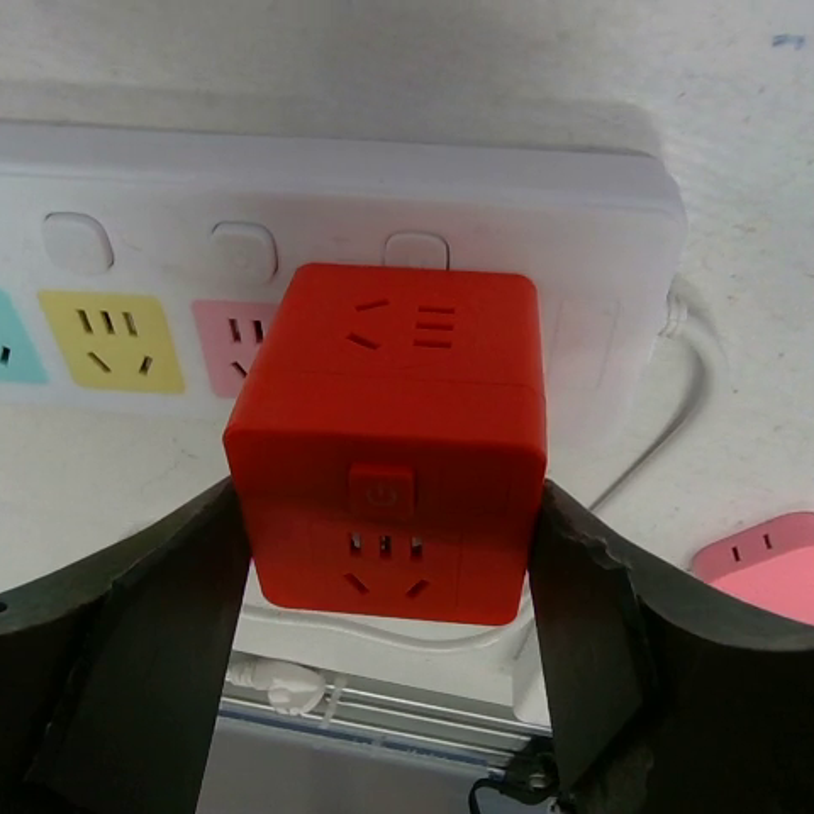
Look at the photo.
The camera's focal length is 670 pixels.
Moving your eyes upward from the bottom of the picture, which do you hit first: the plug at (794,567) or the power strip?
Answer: the plug
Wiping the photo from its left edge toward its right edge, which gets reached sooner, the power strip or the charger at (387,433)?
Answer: the power strip
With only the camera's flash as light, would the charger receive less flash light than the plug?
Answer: no
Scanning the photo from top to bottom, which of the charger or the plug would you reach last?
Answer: the plug
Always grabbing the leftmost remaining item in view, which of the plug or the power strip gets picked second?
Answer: the plug
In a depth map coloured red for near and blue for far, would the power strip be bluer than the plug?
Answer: no
